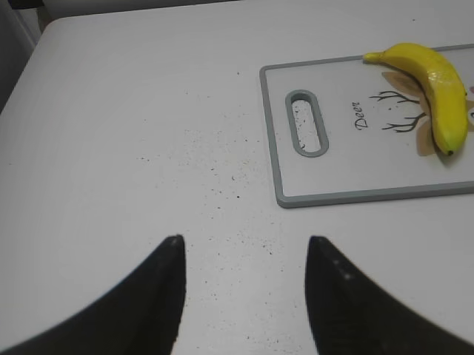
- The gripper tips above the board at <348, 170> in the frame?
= no
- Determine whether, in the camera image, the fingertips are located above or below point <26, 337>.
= above
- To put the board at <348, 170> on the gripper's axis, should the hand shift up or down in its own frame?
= down
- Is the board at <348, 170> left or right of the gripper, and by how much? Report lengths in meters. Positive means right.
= 0.113
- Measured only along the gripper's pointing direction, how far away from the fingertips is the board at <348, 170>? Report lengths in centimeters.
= 26.3
